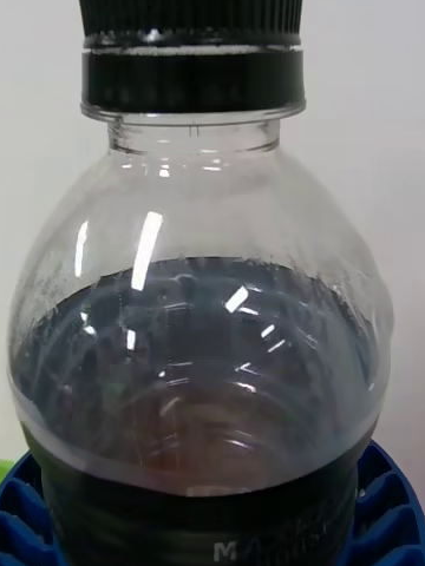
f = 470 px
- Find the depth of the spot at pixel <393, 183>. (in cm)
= 19.3
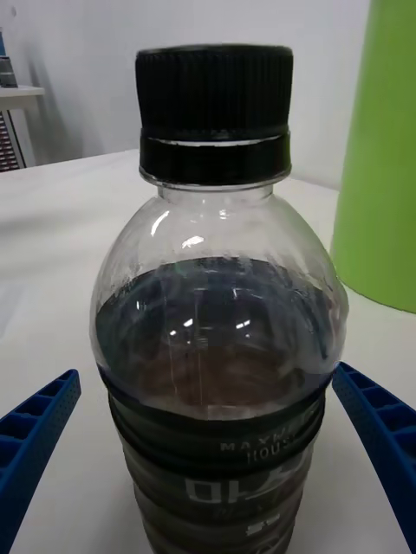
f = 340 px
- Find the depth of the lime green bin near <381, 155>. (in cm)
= 24.8
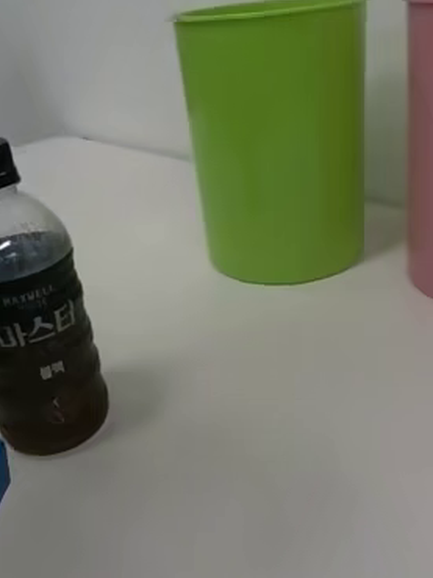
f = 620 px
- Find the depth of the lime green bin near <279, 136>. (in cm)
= 46.8
